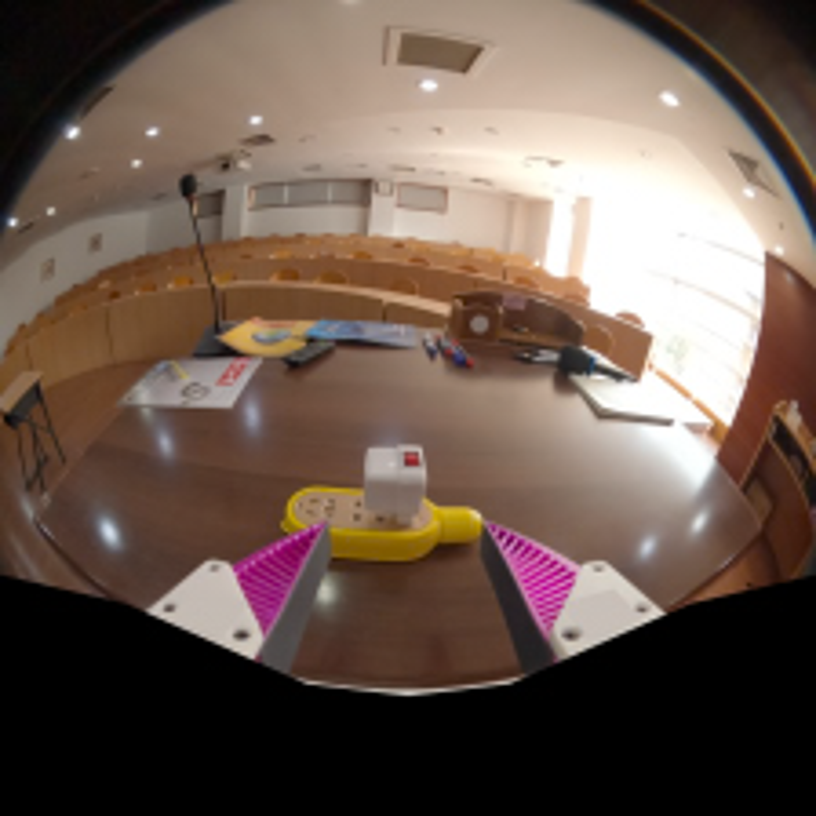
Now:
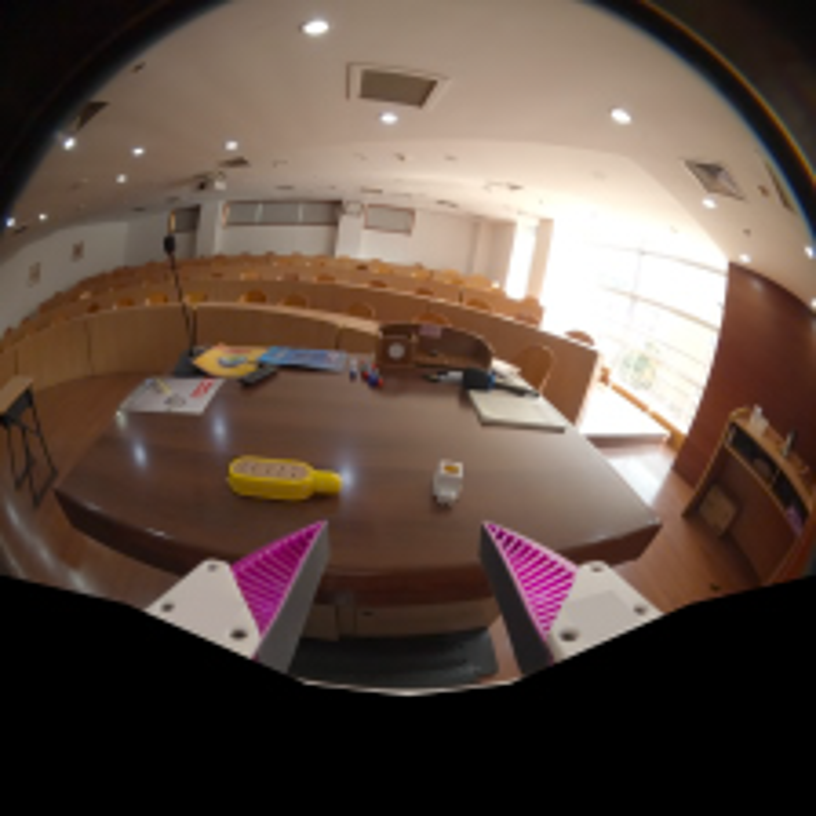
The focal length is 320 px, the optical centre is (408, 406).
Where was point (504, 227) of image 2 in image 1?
[541, 206]
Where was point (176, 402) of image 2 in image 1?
[197, 392]
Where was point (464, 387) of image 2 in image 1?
[562, 370]
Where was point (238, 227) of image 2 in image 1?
[265, 209]
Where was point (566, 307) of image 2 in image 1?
[612, 288]
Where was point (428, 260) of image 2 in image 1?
[464, 238]
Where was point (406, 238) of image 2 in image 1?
[439, 216]
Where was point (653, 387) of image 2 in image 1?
[696, 375]
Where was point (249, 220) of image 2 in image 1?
[276, 202]
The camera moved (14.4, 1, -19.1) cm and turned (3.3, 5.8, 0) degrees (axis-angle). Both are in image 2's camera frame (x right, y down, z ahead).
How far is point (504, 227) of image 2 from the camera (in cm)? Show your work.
Same point in image 1: (541, 206)
Lens distortion: too large to triangulate
Depth by eye ~ 648.1 cm
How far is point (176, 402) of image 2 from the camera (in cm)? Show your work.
Same point in image 1: (197, 392)
Lens distortion: too large to triangulate
Depth by eye ~ 63.1 cm
